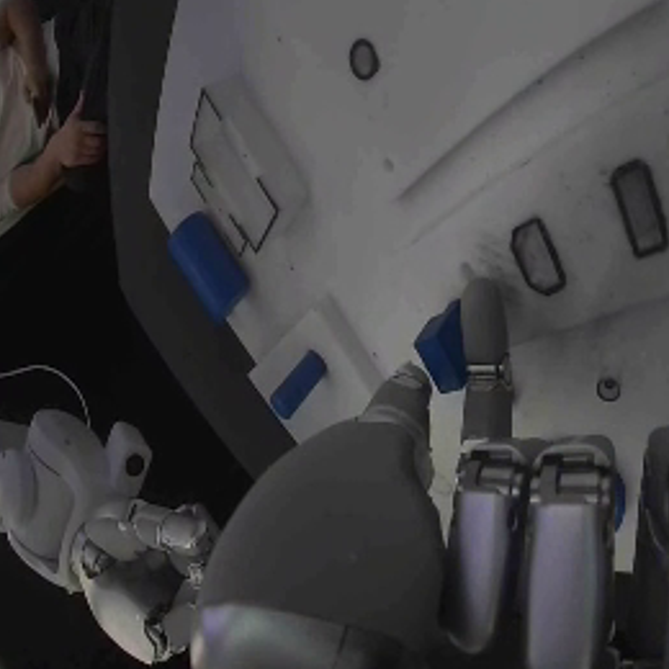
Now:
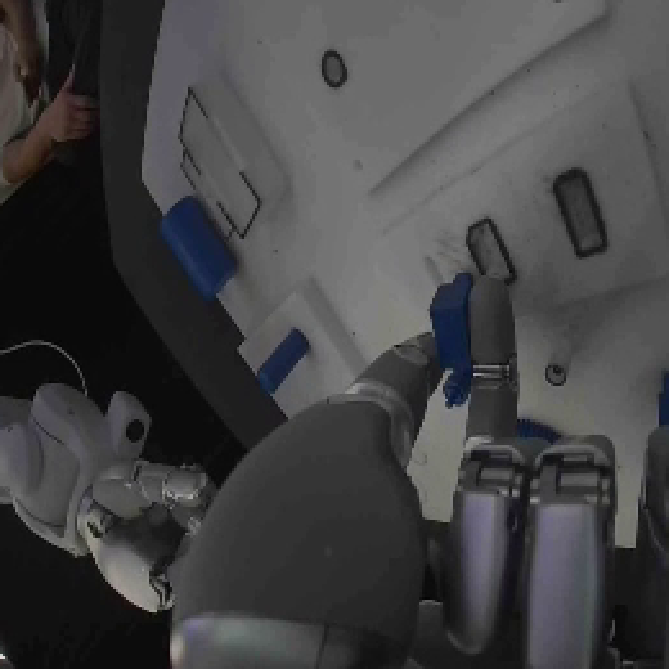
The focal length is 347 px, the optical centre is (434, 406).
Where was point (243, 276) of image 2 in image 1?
[255, 296]
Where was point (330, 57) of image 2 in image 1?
[360, 47]
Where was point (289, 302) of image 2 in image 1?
[305, 321]
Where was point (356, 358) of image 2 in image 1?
[376, 381]
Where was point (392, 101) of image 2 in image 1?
[430, 91]
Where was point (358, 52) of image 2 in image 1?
[392, 40]
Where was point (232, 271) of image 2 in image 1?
[244, 291]
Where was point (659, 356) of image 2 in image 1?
out of view
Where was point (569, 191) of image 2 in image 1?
[628, 185]
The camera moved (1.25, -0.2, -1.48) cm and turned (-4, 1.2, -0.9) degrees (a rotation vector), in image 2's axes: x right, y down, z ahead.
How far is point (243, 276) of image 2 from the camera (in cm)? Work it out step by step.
In image 1: (255, 296)
Lens distortion: too large to triangulate
Depth by eye ≈ 23.4 cm
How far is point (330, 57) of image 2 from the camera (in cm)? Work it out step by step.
In image 1: (360, 47)
Lens distortion: too large to triangulate
Depth by eye ≈ 9.9 cm
